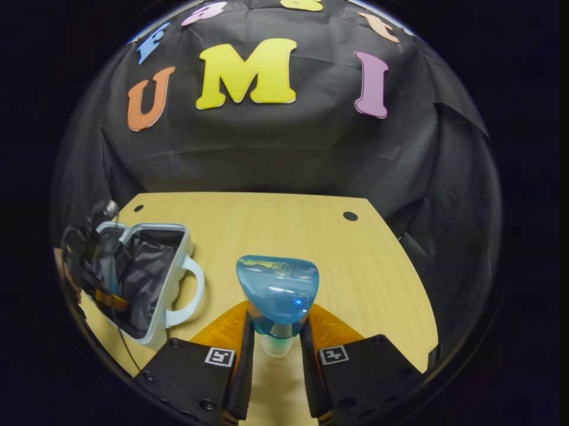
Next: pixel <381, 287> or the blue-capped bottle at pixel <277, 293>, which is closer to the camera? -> The blue-capped bottle at pixel <277, 293>
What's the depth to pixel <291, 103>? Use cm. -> About 57.9cm
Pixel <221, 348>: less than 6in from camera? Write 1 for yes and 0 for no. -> 1
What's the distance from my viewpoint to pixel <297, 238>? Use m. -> About 0.524m
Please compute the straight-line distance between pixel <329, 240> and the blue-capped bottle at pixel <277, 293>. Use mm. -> About 467mm
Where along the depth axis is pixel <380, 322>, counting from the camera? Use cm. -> About 31.0cm
